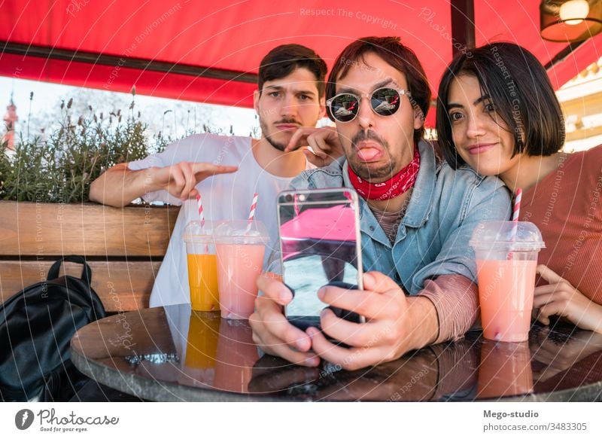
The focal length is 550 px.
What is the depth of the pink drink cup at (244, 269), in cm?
101.9
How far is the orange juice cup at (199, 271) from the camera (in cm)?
110.0
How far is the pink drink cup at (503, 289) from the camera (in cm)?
84.6
